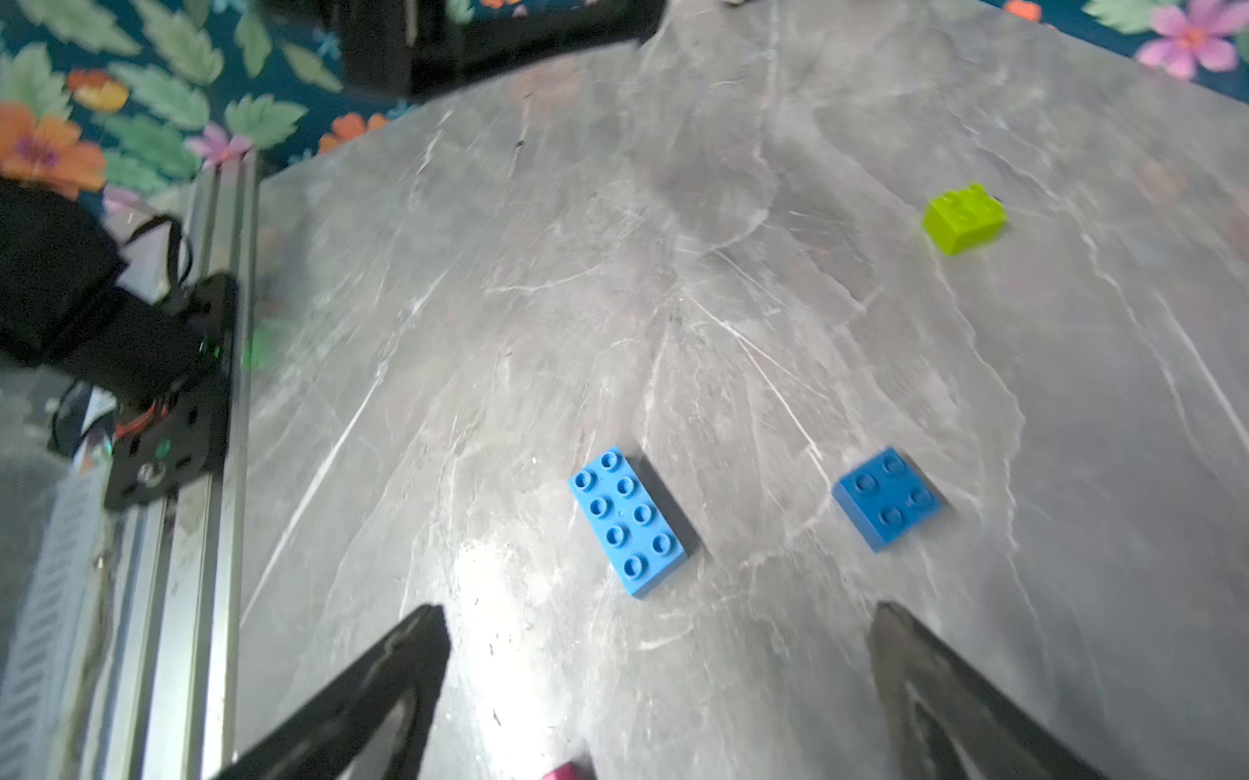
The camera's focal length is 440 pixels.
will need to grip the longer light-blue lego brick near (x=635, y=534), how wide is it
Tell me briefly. The estimated width of the longer light-blue lego brick near (x=635, y=534) is 1.2 inches.
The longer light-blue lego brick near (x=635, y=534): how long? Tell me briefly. Measured along its longest side, the longer light-blue lego brick near (x=635, y=534) is about 2.5 inches.
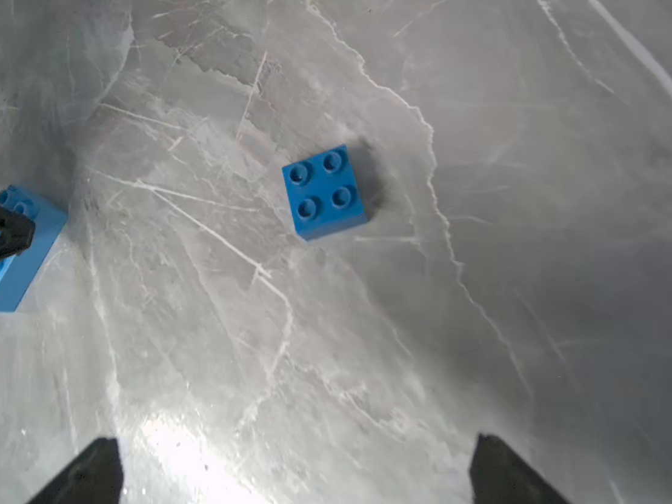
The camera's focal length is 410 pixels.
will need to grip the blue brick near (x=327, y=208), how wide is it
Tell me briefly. The estimated width of the blue brick near (x=327, y=208) is 1.2 inches.
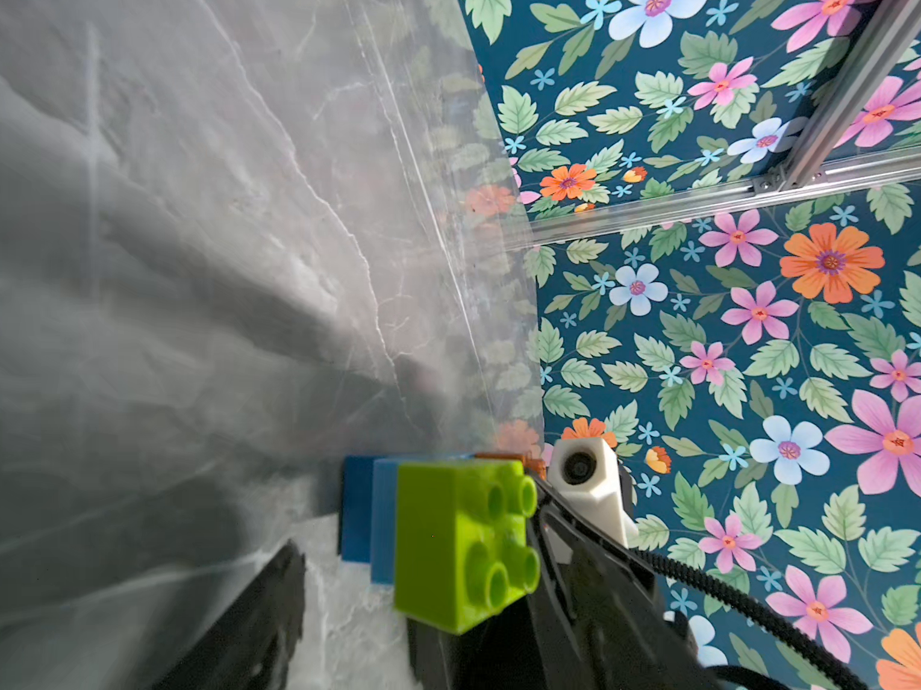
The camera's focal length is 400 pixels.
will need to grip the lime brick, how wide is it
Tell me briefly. The estimated width of the lime brick is 1.2 inches.
